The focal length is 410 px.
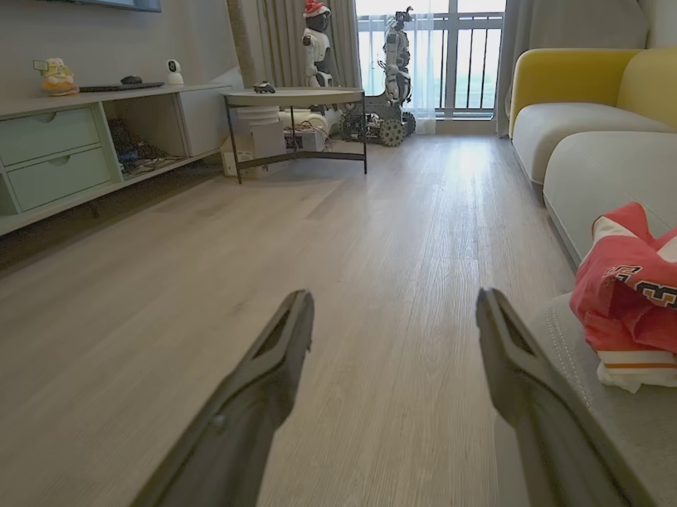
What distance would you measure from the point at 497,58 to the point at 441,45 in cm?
54.2

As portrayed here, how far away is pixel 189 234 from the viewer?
1750mm

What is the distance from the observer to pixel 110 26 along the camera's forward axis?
233.2cm

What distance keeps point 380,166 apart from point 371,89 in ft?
4.705

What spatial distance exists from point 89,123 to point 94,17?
966 mm

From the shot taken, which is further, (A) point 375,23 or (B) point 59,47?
(A) point 375,23

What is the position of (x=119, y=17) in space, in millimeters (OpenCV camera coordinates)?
(-1226, -1334, 2392)

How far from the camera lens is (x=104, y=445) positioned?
0.796 m

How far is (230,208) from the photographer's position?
79.97 inches

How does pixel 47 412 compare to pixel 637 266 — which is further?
pixel 47 412

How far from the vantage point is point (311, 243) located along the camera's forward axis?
1.570 meters

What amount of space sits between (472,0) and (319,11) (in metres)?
1.493

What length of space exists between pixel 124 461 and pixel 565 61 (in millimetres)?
3007

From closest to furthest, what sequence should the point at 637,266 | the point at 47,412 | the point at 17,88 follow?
the point at 637,266
the point at 47,412
the point at 17,88

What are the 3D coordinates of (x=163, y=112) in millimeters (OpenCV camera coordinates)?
(-898, -733, 2207)

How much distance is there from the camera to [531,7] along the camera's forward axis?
3163mm

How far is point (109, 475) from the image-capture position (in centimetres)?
73.6

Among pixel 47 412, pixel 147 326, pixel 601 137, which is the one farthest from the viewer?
pixel 601 137

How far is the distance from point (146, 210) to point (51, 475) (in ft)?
5.034

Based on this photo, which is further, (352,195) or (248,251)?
(352,195)

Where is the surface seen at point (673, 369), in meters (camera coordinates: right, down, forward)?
(0.237, 0.084, 0.266)

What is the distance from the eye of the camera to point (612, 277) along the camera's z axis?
0.268 metres

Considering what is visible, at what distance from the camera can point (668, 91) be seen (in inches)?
67.38
